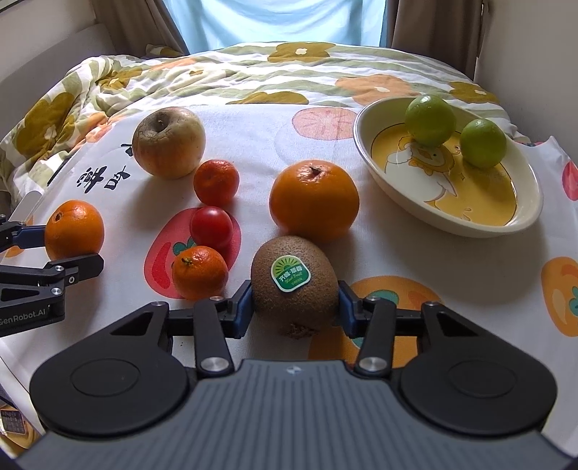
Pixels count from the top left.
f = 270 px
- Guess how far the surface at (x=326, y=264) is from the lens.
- 130 mm.
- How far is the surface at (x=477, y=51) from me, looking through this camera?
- 906 mm.
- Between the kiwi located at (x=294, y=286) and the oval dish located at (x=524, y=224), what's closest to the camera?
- The kiwi.
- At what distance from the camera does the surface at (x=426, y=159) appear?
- 239 mm.
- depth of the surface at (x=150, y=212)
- 223 mm.
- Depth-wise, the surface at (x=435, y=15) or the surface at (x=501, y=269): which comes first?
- The surface at (x=501, y=269).
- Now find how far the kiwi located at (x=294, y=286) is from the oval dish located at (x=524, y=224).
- 178 mm.
